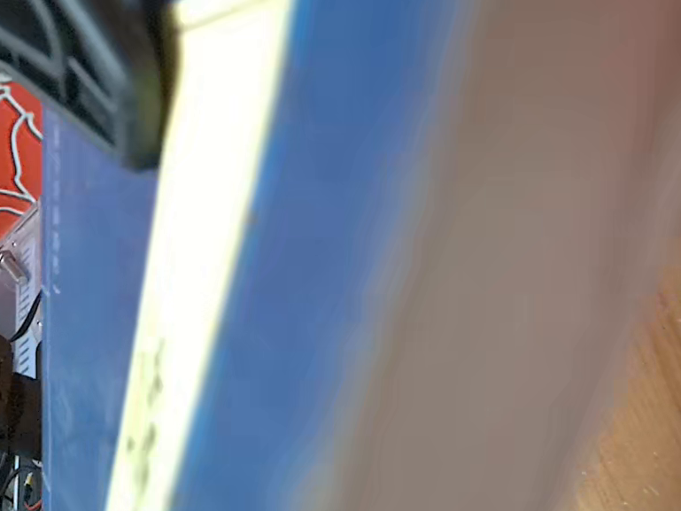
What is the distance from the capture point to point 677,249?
33.0 centimetres

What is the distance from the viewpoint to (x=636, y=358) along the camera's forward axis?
0.320 m

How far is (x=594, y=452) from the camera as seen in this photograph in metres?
0.314

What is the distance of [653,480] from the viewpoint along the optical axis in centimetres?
30.1

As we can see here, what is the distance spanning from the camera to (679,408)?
0.307m

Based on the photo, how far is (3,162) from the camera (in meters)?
0.631
